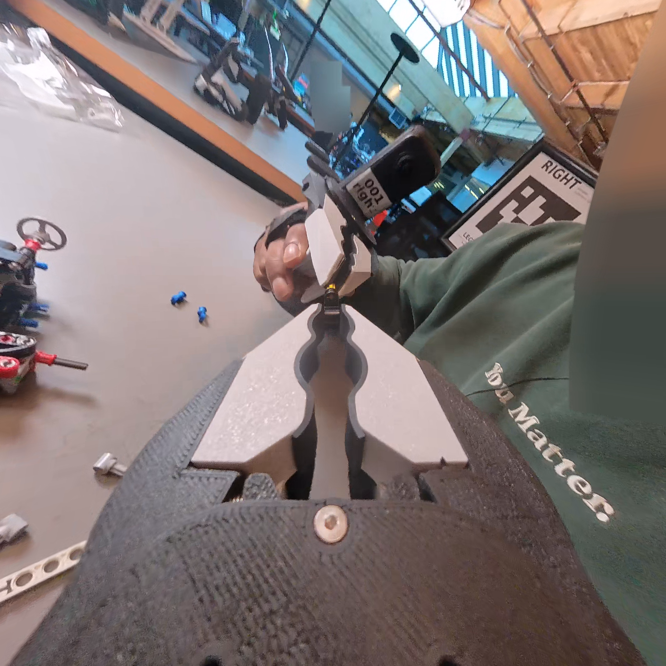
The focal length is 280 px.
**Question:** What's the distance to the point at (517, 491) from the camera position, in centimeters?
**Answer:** I'd say 5.9 cm.

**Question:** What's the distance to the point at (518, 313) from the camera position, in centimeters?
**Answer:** I'd say 27.6 cm.

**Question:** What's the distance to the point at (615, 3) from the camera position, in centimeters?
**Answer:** I'd say 275.9 cm.

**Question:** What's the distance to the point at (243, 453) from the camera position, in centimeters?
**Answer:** I'd say 6.6 cm.

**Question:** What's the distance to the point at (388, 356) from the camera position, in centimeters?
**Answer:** I'd say 9.7 cm.

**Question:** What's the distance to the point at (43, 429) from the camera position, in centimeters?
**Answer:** I'd say 15.3 cm.

